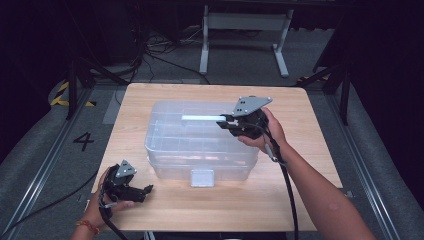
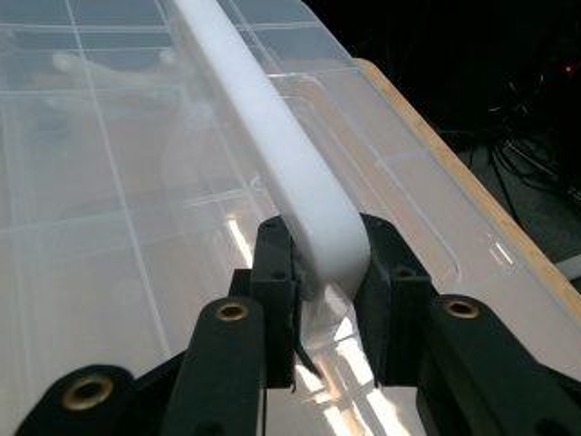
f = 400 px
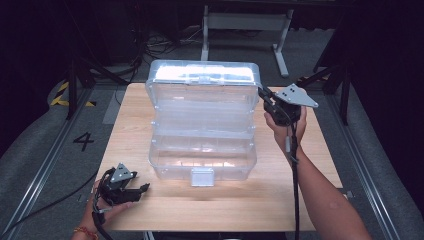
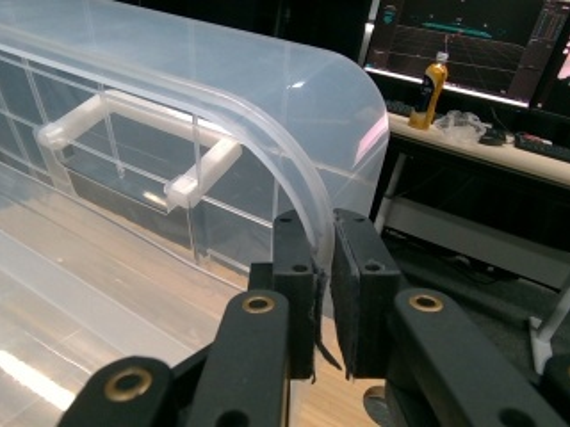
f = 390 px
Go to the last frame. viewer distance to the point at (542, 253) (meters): 1.434
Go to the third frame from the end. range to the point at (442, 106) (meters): 1.565
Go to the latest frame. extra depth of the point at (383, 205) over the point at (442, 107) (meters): 0.254
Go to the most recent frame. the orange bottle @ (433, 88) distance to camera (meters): 1.127
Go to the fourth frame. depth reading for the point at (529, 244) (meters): 1.447
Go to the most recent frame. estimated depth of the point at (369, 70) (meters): 1.434
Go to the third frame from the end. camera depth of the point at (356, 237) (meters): 0.090
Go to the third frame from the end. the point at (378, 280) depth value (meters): 0.083
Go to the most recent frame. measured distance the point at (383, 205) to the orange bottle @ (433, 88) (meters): 0.596
